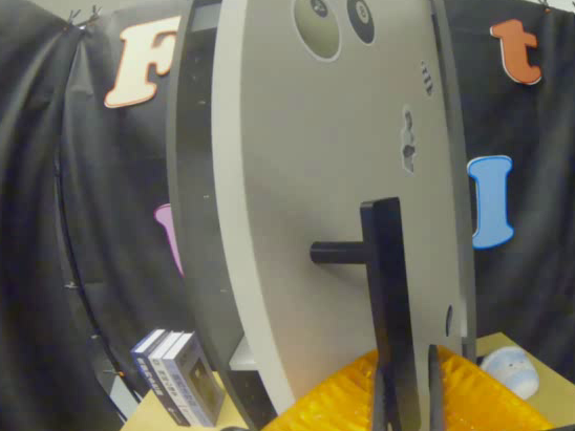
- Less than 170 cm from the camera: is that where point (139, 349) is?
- Yes
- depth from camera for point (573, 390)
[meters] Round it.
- 0.48 m
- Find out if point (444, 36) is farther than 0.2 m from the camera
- Yes
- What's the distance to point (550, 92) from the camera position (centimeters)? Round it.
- 80 cm
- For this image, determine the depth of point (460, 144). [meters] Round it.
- 0.39 m
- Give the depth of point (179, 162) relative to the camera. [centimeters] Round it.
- 44 cm
